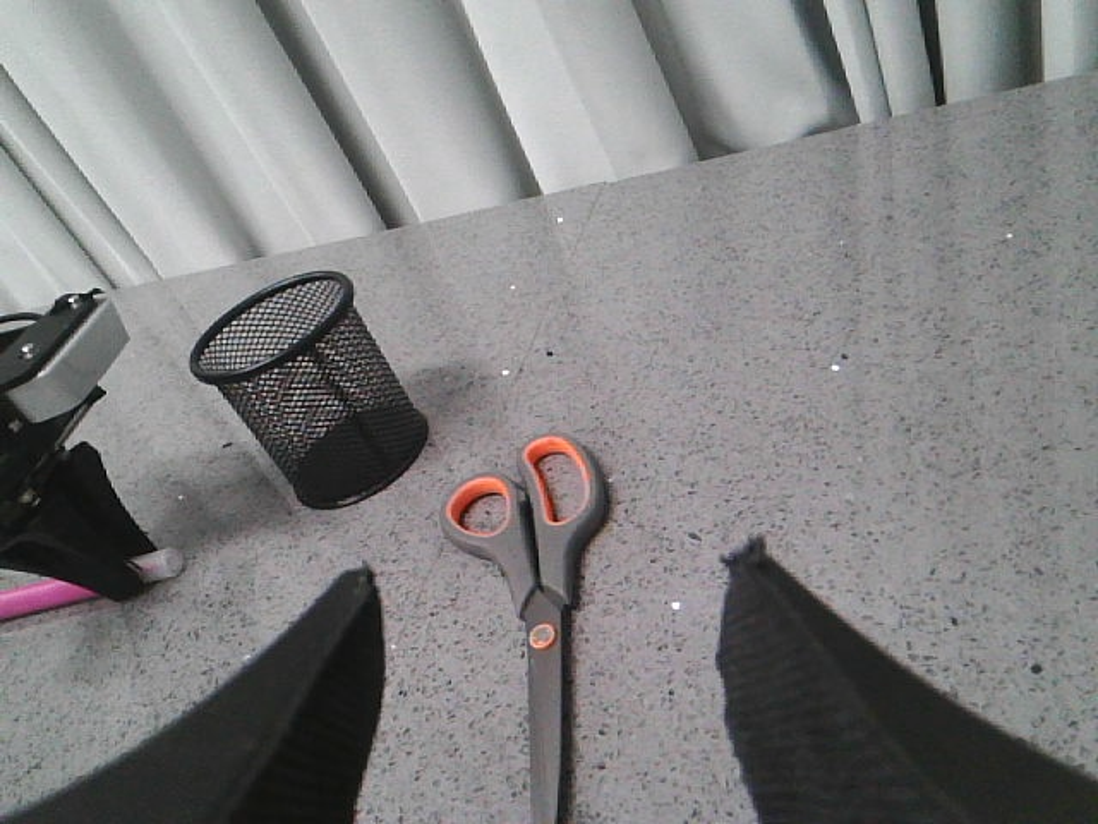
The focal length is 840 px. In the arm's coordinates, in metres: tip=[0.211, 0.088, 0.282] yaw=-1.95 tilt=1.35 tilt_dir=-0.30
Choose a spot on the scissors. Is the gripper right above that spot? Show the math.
Scissors: at (536, 548)
Where the gripper would land: below the image
Error right in the image ≈ -0.069 m
Error up in the image ≈ 0.184 m
Image right, in the arm's axes = (cos(yaw), sin(yaw)) = (cos(-1.95), sin(-1.95)) = (-0.370, -0.929)
Image up, in the arm's axes = (-sin(yaw), cos(yaw)) = (0.929, -0.370)
Move = error right × image right + error up × image up = -0.069 × (-0.370, -0.929) + 0.184 × (0.929, -0.370) = (0.196, -0.004) m
Goal = tip + move = (0.211, 0.088) + (0.196, -0.004) = (0.407, 0.084) m
Length of the move = √(0.196² + (-0.004)²) = 0.196 m
Lined up (within 0.02 m)? 0.196 ≥ 0.02, so no
